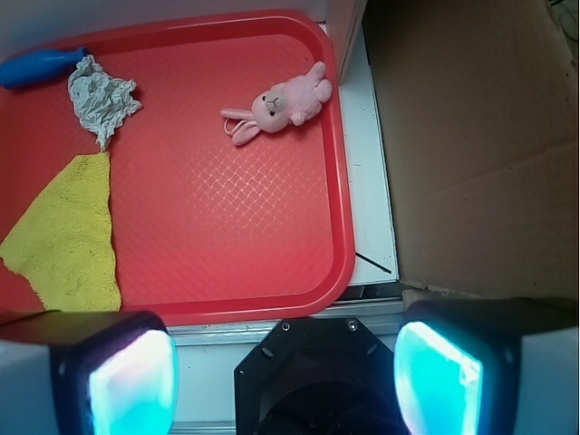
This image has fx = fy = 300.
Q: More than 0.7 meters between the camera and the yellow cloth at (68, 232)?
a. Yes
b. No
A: b. No
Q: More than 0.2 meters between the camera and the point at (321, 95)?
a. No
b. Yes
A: b. Yes
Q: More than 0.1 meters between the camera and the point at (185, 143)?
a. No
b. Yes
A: b. Yes
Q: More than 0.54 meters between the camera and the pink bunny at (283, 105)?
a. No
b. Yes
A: a. No
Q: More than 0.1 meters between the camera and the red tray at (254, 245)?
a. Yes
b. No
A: a. Yes
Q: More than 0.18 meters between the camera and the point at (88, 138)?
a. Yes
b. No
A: a. Yes
